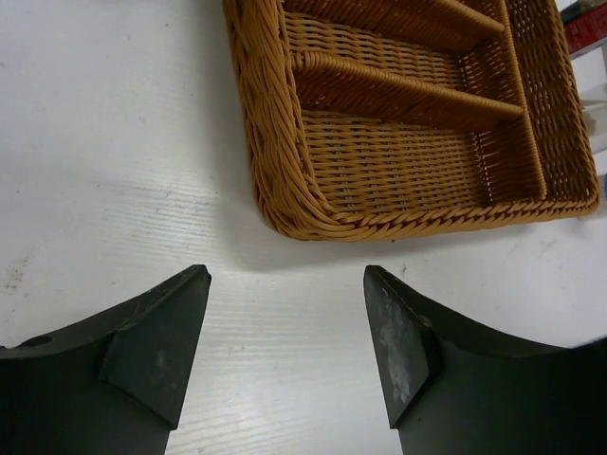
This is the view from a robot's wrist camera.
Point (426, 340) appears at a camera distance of 7.7 centimetres.
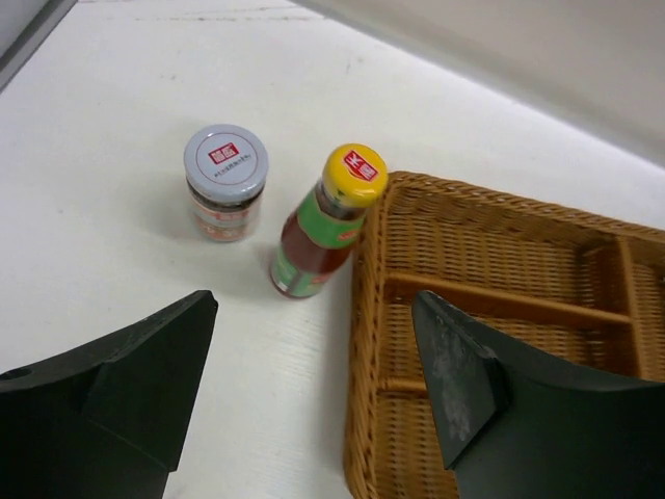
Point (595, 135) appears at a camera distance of 55.5 centimetres.
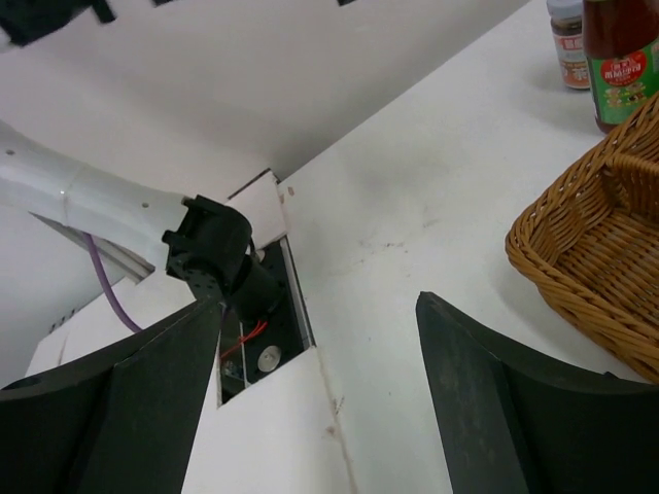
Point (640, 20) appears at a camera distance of 29.0 centimetres.
